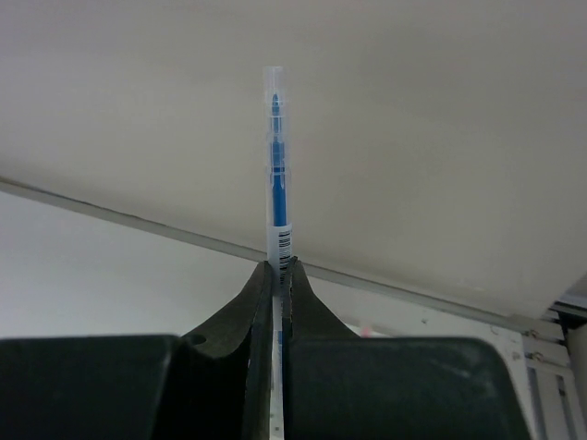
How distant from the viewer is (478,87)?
0.278m

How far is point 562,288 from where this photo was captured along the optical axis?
39.3 cm

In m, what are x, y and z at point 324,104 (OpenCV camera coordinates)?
(0.028, -0.103, 0.328)

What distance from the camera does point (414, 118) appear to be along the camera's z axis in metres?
0.311

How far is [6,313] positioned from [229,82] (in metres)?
0.363

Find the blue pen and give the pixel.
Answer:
(275, 155)

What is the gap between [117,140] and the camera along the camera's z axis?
44.3 centimetres

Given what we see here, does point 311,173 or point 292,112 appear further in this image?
point 311,173

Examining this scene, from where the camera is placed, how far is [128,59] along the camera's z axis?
35.8cm

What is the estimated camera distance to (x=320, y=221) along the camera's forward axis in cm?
43.4

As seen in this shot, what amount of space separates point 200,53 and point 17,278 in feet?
1.177

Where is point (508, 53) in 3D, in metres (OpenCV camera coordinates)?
(0.153, -0.119, 0.257)

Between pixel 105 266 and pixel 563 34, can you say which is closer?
pixel 563 34

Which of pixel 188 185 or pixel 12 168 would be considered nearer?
pixel 188 185

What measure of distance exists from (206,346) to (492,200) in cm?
34.5

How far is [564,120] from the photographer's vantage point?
276 millimetres

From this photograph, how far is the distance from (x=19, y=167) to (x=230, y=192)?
1.170 ft

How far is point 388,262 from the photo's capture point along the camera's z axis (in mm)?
447
